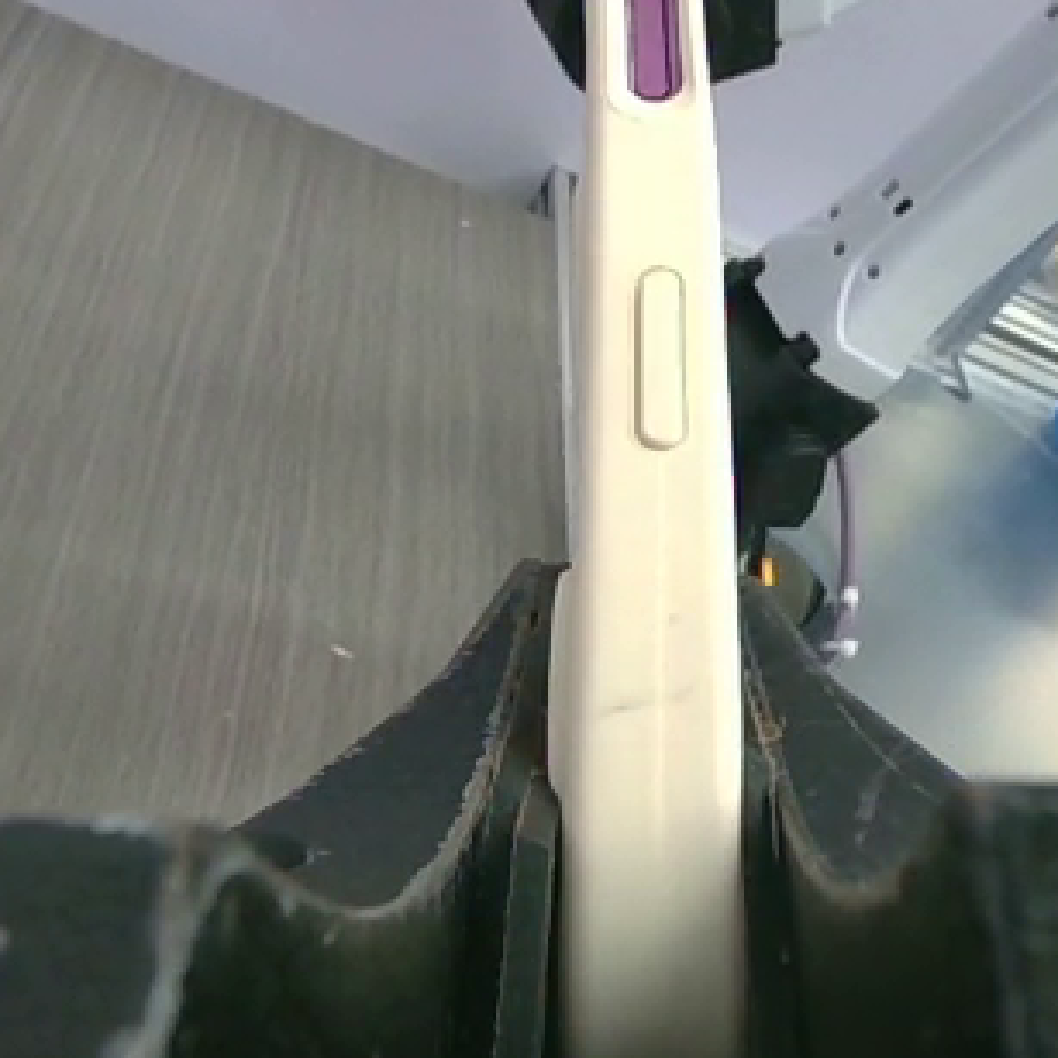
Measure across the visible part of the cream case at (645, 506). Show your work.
True span ≈ 1.1 cm
Endpoints: (577, 506), (732, 506)
Span in pixels = 732 − 577 = 155 px
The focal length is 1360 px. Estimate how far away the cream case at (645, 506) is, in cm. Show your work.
Distance from the camera = focal length × true span / span in pixels = 1360 × 1.1 / 155 = 9.7 cm
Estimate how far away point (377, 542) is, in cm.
55.5
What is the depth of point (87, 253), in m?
0.584
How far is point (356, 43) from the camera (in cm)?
75.8
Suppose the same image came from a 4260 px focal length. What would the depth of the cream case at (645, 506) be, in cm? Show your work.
Distance from the camera = focal length × true span / span in pixels = 4260 × 1.1 / 155 = 30.2 cm
